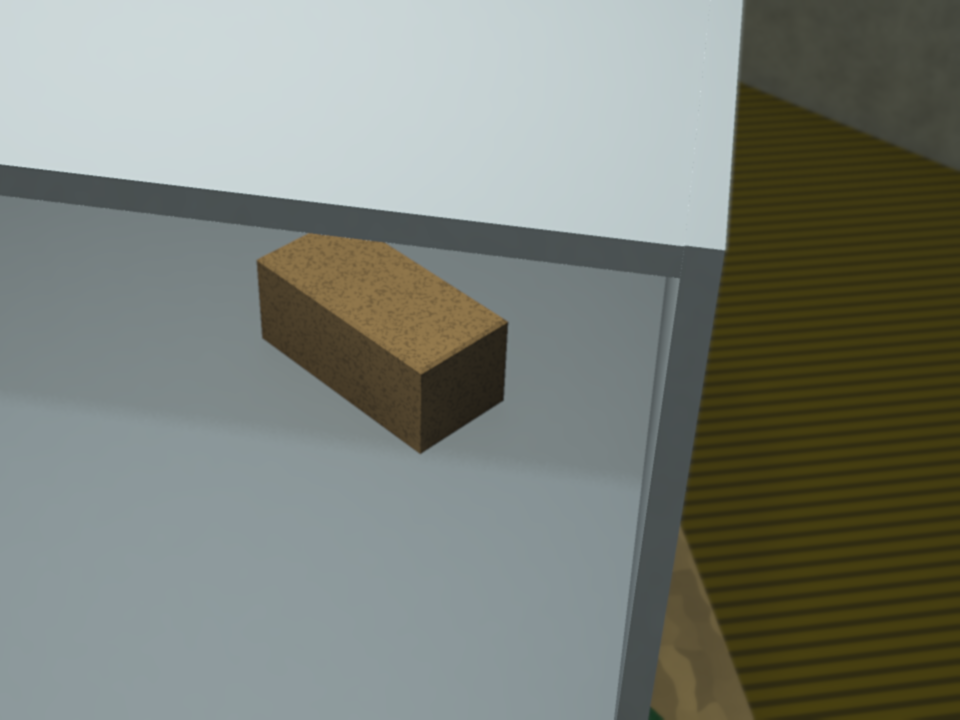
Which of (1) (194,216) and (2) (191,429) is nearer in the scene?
(1) (194,216)

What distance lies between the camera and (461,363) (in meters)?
0.373

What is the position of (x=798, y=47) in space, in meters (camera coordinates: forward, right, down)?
(3.272, 0.665, -0.653)

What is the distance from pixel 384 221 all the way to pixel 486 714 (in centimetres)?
13.7

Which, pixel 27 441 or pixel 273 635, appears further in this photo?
pixel 27 441

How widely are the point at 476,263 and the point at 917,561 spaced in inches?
79.74

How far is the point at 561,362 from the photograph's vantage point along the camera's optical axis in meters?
0.410

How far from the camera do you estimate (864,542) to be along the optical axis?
7.736ft

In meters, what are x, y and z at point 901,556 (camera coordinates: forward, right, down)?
(2.338, 0.629, 0.293)

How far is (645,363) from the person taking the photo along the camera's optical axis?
410 mm

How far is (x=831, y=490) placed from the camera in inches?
96.13

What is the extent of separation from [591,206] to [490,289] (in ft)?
0.691

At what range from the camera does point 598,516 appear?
36.7cm

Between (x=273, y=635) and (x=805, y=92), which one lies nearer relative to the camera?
(x=273, y=635)

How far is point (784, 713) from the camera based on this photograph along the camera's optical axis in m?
2.108

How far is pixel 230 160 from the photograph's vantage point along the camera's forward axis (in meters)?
0.228

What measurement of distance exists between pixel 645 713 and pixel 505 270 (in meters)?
0.184

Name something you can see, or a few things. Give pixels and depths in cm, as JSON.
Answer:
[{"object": "box", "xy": [384, 334], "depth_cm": 37.3}]
